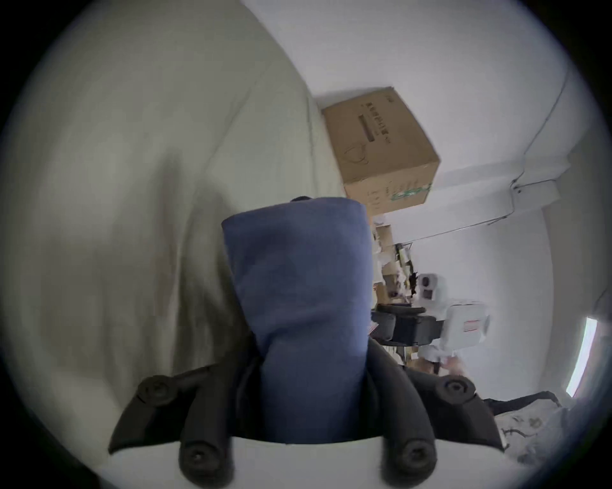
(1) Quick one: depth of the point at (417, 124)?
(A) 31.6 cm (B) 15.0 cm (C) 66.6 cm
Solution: (C) 66.6 cm
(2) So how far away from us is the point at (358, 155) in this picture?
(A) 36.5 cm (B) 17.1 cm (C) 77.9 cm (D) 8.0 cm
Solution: (C) 77.9 cm
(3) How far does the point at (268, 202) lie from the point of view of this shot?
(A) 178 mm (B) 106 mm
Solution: (A) 178 mm
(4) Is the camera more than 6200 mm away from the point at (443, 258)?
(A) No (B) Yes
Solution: (A) No
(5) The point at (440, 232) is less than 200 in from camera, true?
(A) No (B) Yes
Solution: (B) Yes
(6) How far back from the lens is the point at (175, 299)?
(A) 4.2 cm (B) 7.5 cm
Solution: (B) 7.5 cm
